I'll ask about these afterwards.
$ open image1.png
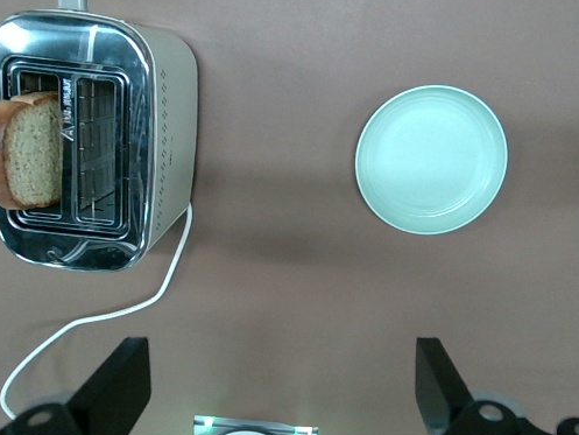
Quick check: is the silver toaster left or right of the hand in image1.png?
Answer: left
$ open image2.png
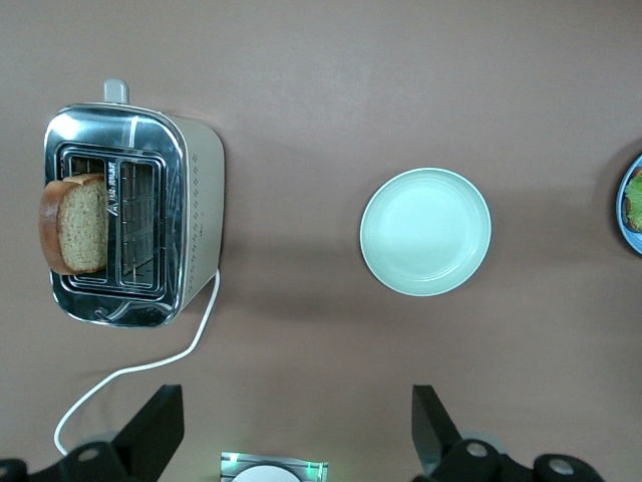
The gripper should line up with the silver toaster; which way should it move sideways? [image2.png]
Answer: left
